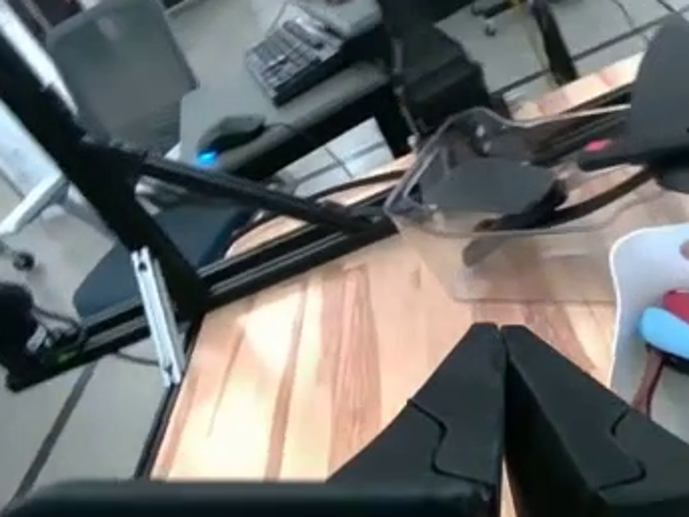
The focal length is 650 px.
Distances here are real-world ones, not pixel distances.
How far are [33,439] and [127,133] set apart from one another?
146.9 centimetres

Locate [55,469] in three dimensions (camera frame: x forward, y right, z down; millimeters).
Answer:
(2467, -1000, 739)

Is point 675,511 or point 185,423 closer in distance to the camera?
point 675,511

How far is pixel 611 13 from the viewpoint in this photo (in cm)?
307.9

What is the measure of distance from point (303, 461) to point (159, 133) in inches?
57.35

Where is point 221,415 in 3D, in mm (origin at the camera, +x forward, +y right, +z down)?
(639, -113, 147)

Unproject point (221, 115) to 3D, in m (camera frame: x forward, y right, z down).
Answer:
(1.211, -0.217, -0.259)

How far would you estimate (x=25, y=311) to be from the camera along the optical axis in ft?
2.90

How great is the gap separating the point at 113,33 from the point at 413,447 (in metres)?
1.96

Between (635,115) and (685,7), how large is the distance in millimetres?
2894

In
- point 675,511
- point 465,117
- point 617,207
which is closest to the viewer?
point 675,511

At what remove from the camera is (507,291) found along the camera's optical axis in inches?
21.54

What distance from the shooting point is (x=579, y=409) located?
70 mm

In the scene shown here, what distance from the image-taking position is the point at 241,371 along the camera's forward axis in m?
0.68

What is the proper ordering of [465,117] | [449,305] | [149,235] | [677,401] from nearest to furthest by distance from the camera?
[677,401] < [449,305] < [465,117] < [149,235]

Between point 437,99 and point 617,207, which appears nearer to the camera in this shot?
point 617,207

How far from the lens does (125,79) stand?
1827mm

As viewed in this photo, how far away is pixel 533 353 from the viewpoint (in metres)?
0.09

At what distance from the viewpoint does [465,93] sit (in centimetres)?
64.2

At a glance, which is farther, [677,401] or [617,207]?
[617,207]

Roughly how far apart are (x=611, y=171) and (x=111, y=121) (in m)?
1.63

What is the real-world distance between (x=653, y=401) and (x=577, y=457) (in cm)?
36.4

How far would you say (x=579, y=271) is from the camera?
0.49 meters
